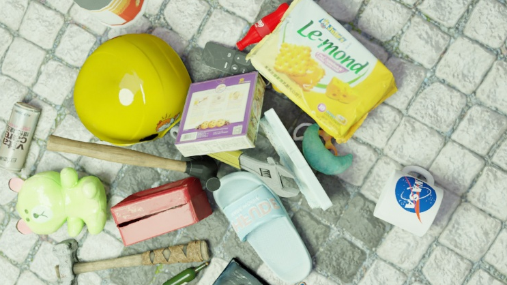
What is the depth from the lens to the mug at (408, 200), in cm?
111.2
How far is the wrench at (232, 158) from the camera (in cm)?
115.2
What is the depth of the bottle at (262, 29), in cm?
116.0
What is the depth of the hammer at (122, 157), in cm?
113.3
